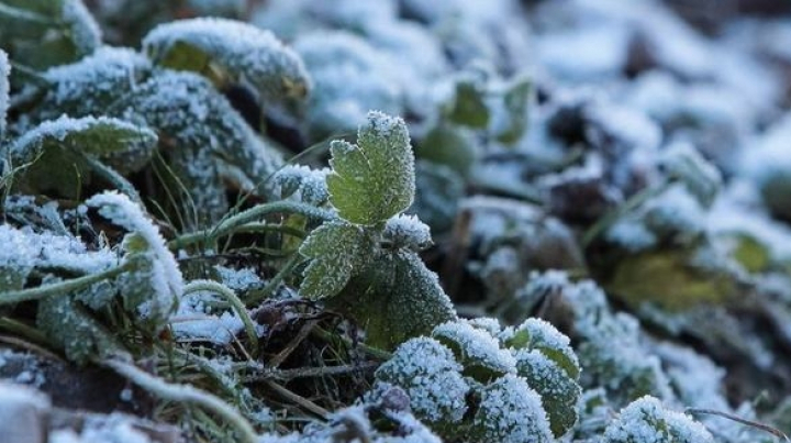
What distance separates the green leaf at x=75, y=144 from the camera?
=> About 0.429 m.
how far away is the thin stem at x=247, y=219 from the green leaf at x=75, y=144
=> About 0.053 m.
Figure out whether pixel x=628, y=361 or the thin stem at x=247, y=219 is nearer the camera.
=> The thin stem at x=247, y=219.
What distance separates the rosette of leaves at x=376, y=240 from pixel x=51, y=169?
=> About 0.097 m.
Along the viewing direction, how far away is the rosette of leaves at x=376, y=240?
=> About 0.395 m.
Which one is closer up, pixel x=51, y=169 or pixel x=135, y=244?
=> Pixel x=135, y=244.
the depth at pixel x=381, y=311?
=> About 0.397 m.
